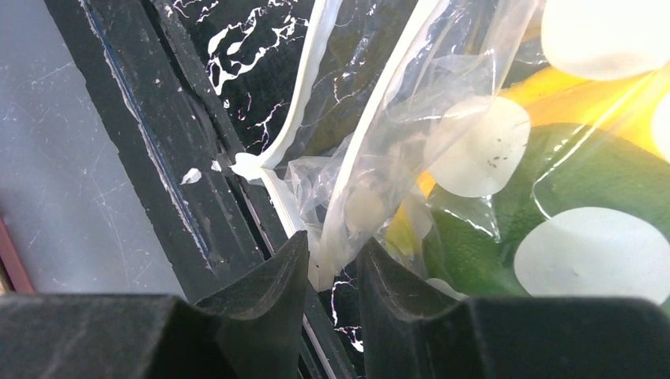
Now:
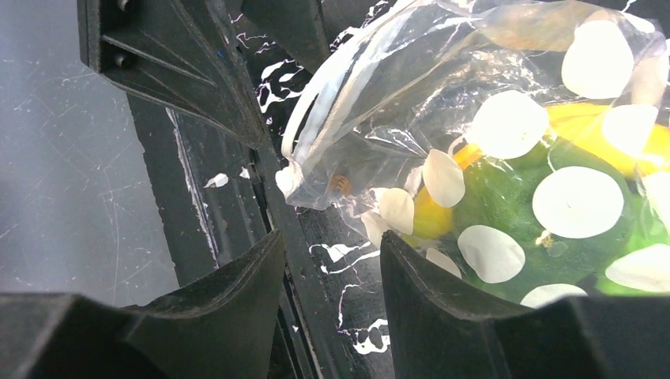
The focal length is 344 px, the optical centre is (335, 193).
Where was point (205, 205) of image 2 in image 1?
[186, 203]
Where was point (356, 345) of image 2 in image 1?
[355, 343]
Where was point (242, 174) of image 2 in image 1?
[213, 166]
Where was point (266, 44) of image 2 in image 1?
[205, 9]
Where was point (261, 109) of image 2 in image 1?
[216, 91]
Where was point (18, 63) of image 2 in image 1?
out of view
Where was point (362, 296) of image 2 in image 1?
[353, 293]
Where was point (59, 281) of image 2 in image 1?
[85, 281]
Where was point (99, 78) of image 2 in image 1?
[60, 75]
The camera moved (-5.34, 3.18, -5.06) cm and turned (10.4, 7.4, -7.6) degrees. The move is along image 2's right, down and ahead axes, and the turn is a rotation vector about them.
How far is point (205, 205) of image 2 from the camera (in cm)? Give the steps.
Match in image 1: (186, 203)
Lens distortion: small
With the camera's turn undone = (186, 203) rotated by (-10.4, -7.4, 7.6) degrees = (122, 244)
Shift in x = 122 − 205 = -83 px
Pixels from centre = 122 − 335 = -213 px
Depth = (focal length × move right − pixels from centre × move ahead) ÷ shift = (344 × (-5.34) − (-213) × (-5.06)) ÷ (-83) = (-1836.96 − 1077.78) ÷ (-83) = -2914.74 ÷ (-83) = 35.1 cm
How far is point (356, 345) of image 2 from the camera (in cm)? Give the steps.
Match in image 1: (355, 343)
Lens distortion: small
With the camera's turn undone = (355, 343) rotated by (-10.4, -7.4, 7.6) degrees = (284, 424)
Shift in y = 424 − 345 = 79 px
Pixels from centre = 424 − 193 = 231 px
Depth = (focal length × move down − pixels from centre × move ahead) ÷ shift = (344 × 3.18 − 231 × (-5.06)) ÷ 79 = (1093.92 − (-1168.86)) ÷ 79 = 2262.78 ÷ 79 = 28.6 cm
